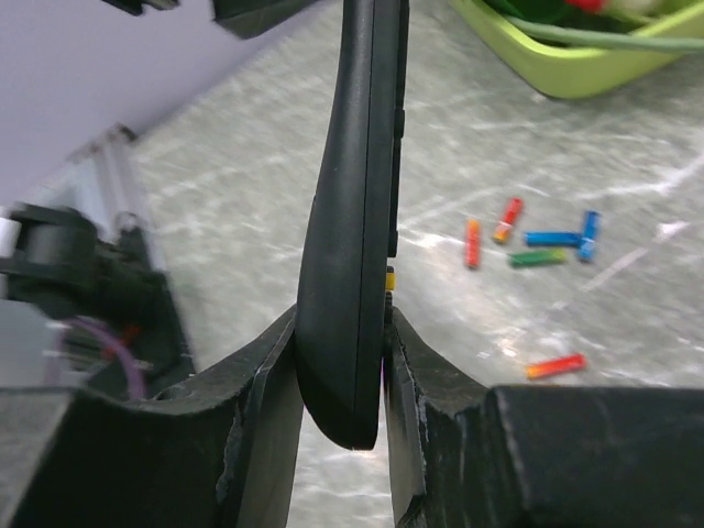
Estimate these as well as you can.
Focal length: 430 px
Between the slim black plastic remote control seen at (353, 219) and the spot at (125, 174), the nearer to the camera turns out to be the slim black plastic remote control seen at (353, 219).
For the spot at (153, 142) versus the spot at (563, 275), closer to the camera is the spot at (563, 275).
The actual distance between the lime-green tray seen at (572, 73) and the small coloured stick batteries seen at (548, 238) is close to 6 inches.
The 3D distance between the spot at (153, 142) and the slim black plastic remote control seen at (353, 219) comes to 24 inches.
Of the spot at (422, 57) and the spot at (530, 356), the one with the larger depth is the spot at (422, 57).
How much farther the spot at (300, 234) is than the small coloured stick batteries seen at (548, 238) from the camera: 4 inches.
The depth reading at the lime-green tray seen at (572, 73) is 14 inches.
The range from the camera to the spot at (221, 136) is 22 inches.
